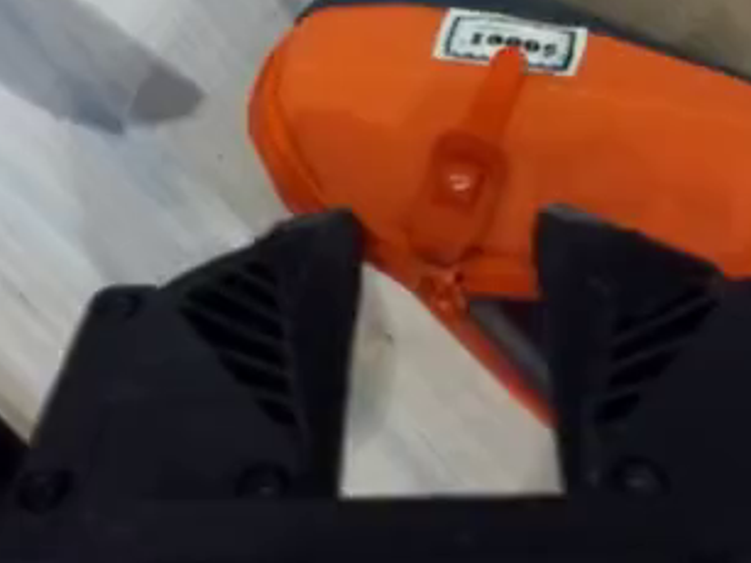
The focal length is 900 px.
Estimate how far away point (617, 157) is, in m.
0.220
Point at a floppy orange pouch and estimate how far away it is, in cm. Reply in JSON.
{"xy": [461, 106], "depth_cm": 22.7}
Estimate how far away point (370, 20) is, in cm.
23.9
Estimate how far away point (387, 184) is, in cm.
22.1
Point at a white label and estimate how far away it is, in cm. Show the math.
Position in the image: (475, 35)
Endpoints: (439, 32), (582, 51)
Span in the image = √((582 - 439)² + (51 - 32)²) = 144 px
Real span ≈ 3.8 cm
Distance from the camera = focal length · real span / span in the image = 900 · 3.8 / 144 = 23.8 cm
